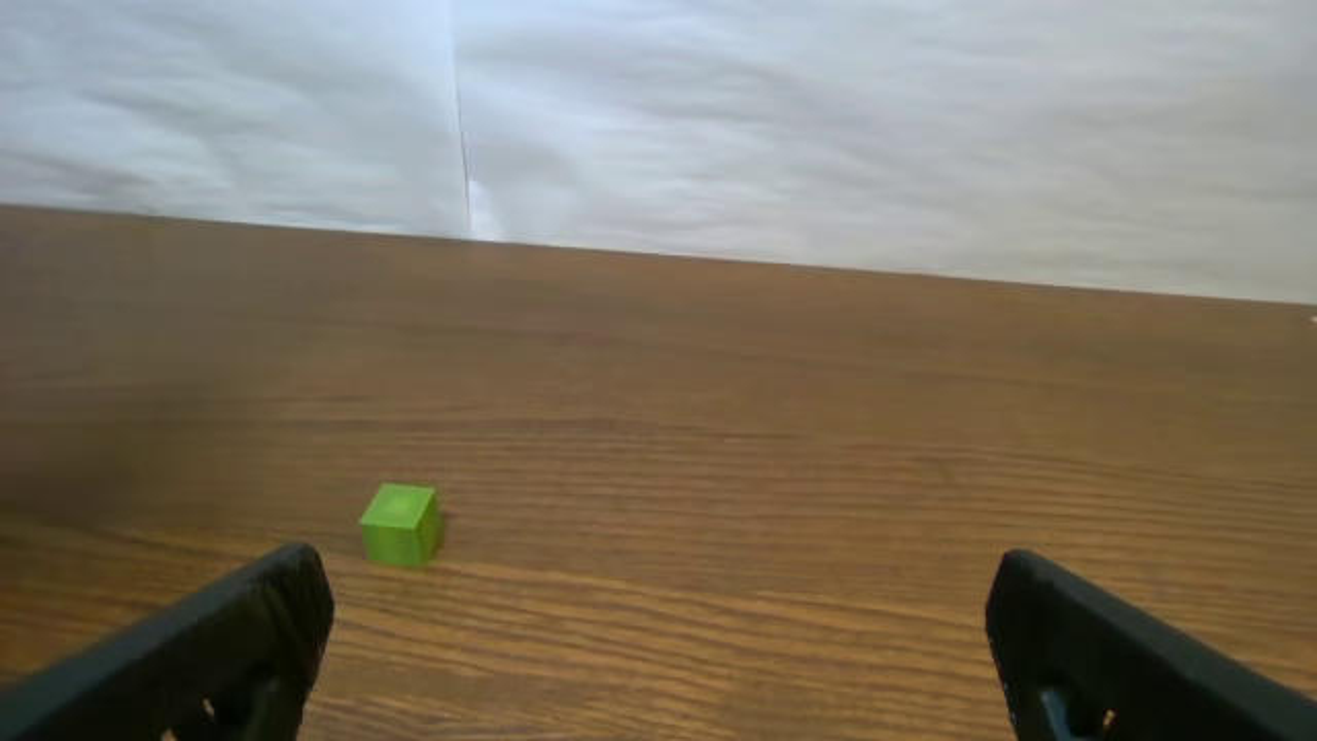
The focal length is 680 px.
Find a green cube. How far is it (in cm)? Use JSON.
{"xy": [402, 523], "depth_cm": 30.1}
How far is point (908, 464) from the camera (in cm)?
39.5
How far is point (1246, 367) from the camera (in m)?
0.507
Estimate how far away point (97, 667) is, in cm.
6.6
